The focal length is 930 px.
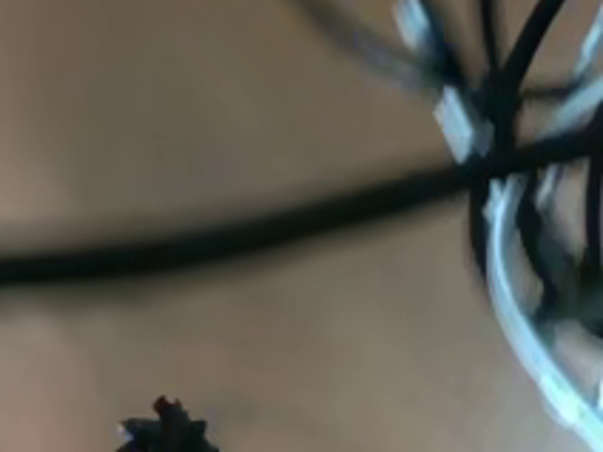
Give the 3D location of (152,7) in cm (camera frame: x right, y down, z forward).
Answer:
(-4.7, -7.2, 31.7)

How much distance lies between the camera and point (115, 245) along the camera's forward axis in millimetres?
373

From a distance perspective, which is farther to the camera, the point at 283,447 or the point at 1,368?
the point at 1,368

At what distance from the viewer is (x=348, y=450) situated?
0.311 metres

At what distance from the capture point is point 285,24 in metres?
0.273

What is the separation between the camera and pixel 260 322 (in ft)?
1.068

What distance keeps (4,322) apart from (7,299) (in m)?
0.015

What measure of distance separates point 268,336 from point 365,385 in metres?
0.043

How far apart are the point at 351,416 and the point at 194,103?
113 millimetres

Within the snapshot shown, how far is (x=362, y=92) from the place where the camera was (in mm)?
259

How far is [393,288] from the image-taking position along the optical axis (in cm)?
27.3

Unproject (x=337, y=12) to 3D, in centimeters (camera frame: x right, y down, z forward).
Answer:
(1.0, -5.9, 25.7)

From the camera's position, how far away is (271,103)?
0.289 meters

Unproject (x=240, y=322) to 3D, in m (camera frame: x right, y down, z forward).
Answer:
(-0.019, 0.032, 0.334)

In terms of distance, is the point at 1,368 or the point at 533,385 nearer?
the point at 533,385

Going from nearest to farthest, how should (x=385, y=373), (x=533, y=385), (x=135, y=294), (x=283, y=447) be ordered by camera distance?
(x=533, y=385), (x=385, y=373), (x=283, y=447), (x=135, y=294)

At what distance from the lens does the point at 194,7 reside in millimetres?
301

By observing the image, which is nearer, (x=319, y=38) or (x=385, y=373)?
(x=319, y=38)

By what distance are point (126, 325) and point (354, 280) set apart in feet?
0.440

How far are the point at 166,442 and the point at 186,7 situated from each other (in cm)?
22.8

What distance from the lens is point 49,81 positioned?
1.235ft

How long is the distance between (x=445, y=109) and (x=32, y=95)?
20.8cm

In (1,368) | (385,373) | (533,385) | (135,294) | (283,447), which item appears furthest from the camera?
(1,368)
